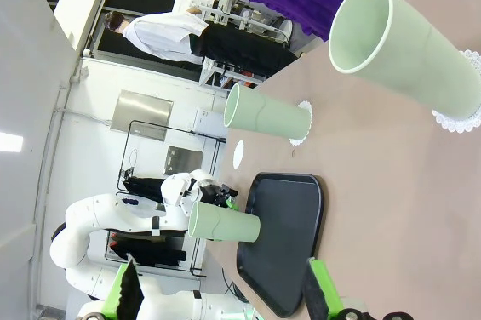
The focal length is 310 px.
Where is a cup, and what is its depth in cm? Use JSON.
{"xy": [212, 222], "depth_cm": 68.0}
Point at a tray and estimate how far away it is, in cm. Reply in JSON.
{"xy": [286, 201], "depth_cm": 61.5}
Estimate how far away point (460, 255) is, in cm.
22.7
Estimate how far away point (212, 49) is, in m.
2.323
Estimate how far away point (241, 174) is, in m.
0.943
